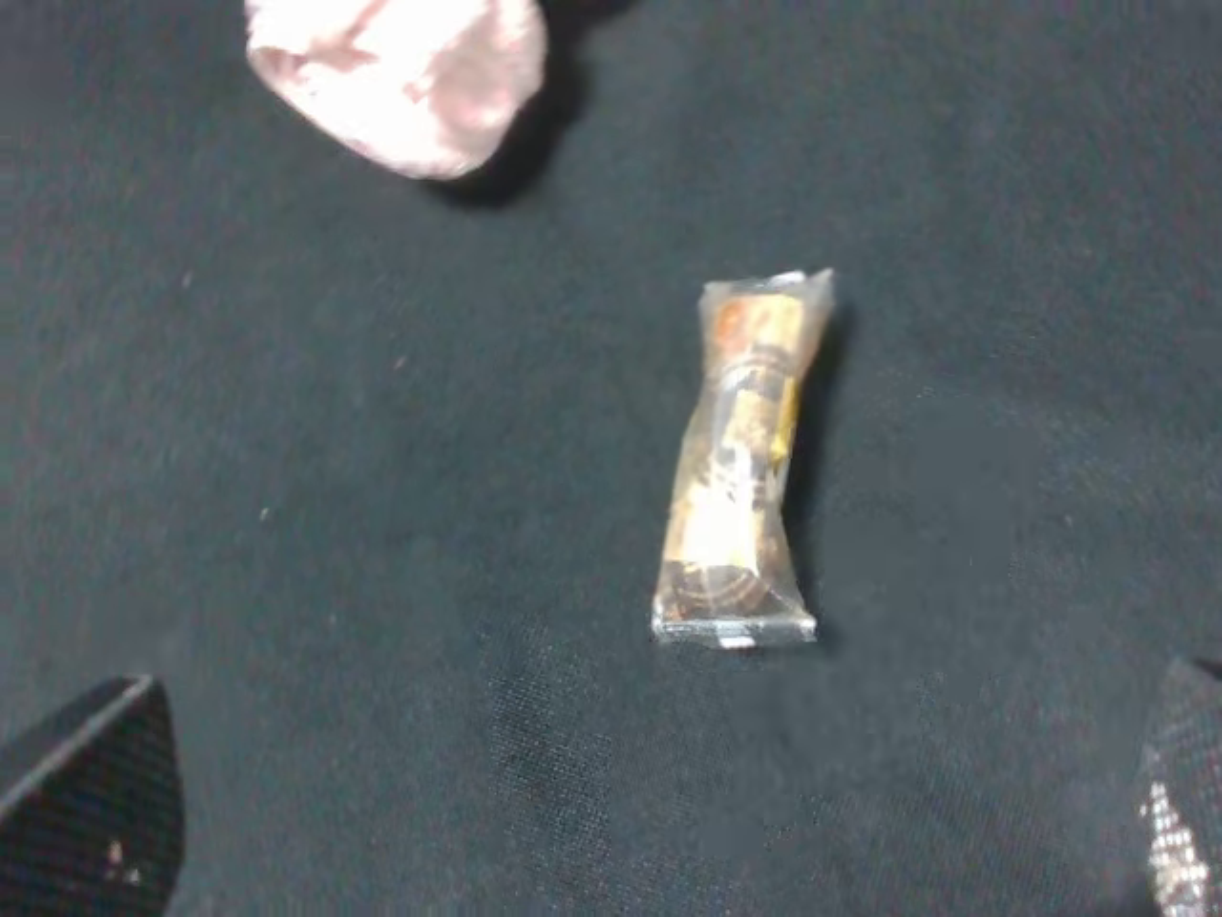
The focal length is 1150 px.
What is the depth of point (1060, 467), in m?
0.413
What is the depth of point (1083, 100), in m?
0.449
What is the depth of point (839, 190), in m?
0.444
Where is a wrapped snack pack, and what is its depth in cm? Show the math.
Location: (743, 461)
Edges: (732, 648), (751, 280)
Apparent span = sqrt((751 - 732)**2 + (648 - 280)**2) = 368 px
Real span ~ 12.9 cm
Depth = focal length * real span / apparent span = 1150 * 12.9 / 368 = 40.3 cm
